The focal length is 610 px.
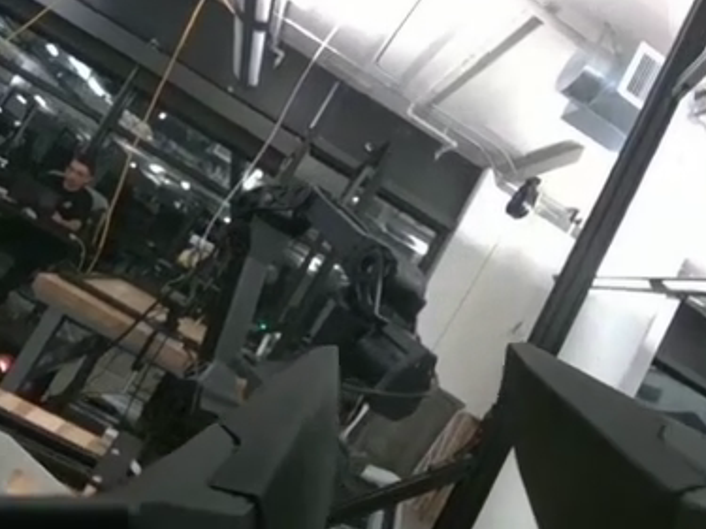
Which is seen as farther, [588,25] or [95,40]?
[95,40]

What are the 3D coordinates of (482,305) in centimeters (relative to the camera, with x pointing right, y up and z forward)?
(105.4, -33.5, 492.3)

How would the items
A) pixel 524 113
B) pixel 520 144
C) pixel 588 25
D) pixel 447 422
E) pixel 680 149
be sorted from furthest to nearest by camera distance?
pixel 520 144
pixel 524 113
pixel 680 149
pixel 588 25
pixel 447 422

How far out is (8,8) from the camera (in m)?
4.287

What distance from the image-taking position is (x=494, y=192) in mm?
5044

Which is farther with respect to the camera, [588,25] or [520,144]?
[520,144]

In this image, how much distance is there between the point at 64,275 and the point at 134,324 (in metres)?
0.352

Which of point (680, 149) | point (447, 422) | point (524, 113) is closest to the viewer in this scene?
point (447, 422)

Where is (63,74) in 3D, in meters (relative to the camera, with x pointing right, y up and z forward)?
(-2.042, 1.342, 4.335)

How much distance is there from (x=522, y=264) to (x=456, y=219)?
2.159 feet

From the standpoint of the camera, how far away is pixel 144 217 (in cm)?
441.6

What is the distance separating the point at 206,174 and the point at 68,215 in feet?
3.229

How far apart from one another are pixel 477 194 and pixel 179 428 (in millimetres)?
4549

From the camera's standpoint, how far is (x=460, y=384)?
481.4cm

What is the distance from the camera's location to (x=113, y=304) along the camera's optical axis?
209.4 cm

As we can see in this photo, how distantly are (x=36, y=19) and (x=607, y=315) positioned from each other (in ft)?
15.002

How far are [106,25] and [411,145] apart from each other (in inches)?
96.65

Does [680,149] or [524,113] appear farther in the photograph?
[524,113]

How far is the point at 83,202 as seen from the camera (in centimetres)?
431.1

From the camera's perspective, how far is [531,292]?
16.317ft

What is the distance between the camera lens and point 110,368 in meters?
3.203

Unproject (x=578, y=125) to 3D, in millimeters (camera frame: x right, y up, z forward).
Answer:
(1252, 772, 3328)

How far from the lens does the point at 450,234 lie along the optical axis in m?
4.992
